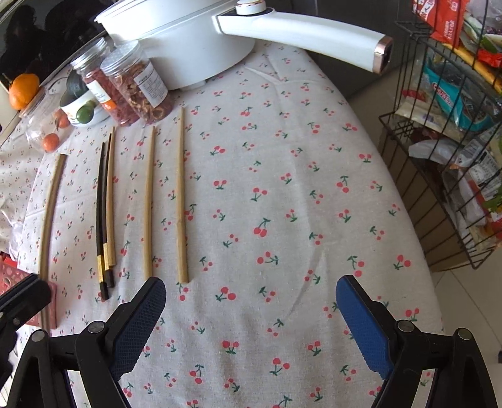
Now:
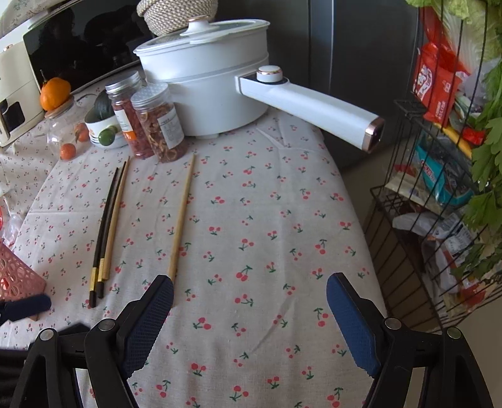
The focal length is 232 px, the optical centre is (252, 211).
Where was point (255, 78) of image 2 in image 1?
[235, 13]
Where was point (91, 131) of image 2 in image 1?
[69, 114]
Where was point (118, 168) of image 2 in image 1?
[104, 142]
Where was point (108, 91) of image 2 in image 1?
[75, 66]
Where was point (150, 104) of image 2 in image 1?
[122, 65]
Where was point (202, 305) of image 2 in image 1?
[221, 273]
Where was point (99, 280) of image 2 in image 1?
[106, 268]
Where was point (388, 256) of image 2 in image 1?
[407, 187]
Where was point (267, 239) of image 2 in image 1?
[281, 184]
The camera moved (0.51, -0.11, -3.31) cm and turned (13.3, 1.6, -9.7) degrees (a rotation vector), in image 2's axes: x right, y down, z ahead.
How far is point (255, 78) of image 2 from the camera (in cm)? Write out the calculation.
Same point in image 1: (235, 13)
Lens distortion: too large to triangulate
Estimated depth ≈ 28.8 cm
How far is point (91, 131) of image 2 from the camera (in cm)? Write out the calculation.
Same point in image 1: (69, 114)
Lens distortion: too large to triangulate
Estimated depth ≈ 36.2 cm
